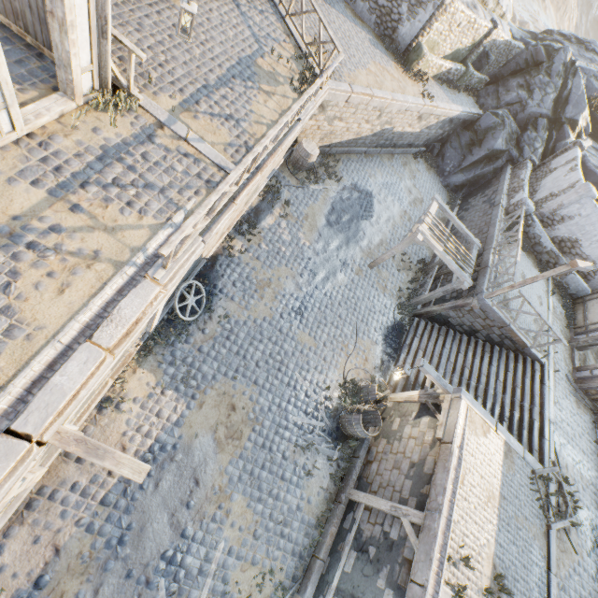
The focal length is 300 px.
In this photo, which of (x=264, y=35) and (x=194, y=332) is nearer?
(x=194, y=332)

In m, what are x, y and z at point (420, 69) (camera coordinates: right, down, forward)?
(6.93, -13.03, 16.98)

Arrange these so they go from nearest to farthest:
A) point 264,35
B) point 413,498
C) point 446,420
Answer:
point 413,498 → point 446,420 → point 264,35

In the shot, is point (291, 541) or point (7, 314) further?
point (291, 541)

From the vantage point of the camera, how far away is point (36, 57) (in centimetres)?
613

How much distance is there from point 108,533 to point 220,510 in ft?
8.10

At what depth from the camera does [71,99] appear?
6023mm

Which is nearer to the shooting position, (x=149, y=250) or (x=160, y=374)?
(x=149, y=250)

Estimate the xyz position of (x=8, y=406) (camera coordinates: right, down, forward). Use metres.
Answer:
(-3.98, 1.48, 4.11)

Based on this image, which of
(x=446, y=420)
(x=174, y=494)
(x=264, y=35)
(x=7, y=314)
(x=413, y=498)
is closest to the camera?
(x=7, y=314)

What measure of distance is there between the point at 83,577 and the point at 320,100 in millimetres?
14840

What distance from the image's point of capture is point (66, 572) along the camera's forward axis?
6027 millimetres

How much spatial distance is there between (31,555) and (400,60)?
2360 centimetres

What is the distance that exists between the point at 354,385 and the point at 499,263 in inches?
320

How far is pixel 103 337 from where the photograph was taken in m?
4.84

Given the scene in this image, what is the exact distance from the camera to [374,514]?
325 inches

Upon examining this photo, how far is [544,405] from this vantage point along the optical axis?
11117 mm

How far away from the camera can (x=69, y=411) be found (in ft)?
14.6

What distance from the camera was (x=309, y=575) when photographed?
7.96m

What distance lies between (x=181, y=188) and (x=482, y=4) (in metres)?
28.9

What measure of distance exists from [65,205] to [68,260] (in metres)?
1.11

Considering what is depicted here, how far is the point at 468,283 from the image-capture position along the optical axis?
1205 centimetres

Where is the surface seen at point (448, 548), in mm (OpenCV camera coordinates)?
(3440, 5734, 6859)
